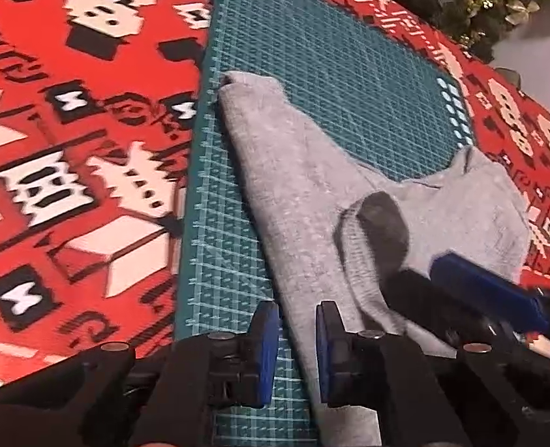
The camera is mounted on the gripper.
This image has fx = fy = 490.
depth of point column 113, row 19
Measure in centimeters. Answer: 26.7 centimeters
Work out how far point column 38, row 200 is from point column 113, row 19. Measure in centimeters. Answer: 13.3 centimeters
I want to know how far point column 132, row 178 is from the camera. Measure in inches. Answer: 9.1 inches
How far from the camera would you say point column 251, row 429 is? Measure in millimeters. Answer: 207 millimeters
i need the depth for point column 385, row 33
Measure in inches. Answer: 18.6 inches
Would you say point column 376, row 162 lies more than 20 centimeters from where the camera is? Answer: Yep
